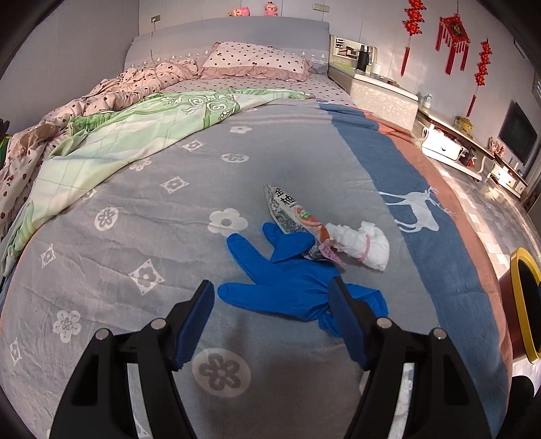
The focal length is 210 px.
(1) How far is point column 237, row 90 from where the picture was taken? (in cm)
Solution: About 87 cm.
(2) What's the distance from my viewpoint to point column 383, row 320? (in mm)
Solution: About 72 mm.
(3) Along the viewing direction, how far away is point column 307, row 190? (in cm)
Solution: About 29 cm.
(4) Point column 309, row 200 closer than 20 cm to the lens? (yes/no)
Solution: No.
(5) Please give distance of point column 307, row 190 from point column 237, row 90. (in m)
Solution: About 0.90 m.
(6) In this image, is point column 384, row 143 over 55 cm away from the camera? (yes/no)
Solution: No.
